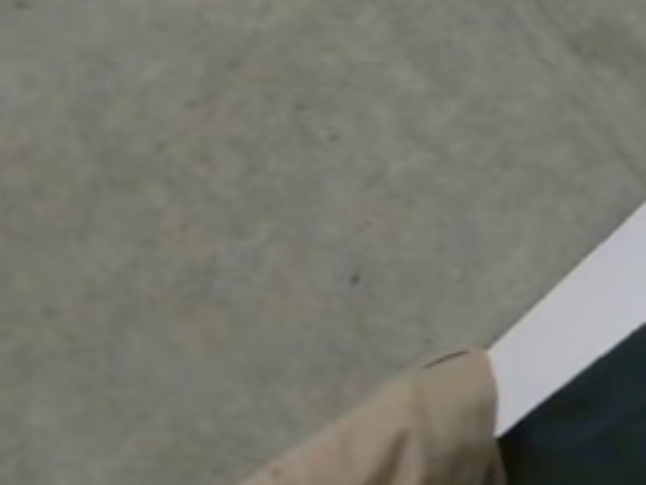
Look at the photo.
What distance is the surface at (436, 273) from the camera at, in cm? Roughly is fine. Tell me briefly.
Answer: Looking through the camera, the surface at (436, 273) is about 67 centimeters away.
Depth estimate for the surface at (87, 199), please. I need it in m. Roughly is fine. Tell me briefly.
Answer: Looking through the camera, the surface at (87, 199) is about 0.65 meters away.
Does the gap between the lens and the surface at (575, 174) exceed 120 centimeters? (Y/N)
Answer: N.
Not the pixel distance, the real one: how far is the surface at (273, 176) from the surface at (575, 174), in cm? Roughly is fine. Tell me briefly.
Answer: The surface at (273, 176) and the surface at (575, 174) sit about 21 centimeters from each other.
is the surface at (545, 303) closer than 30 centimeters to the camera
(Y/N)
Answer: N.
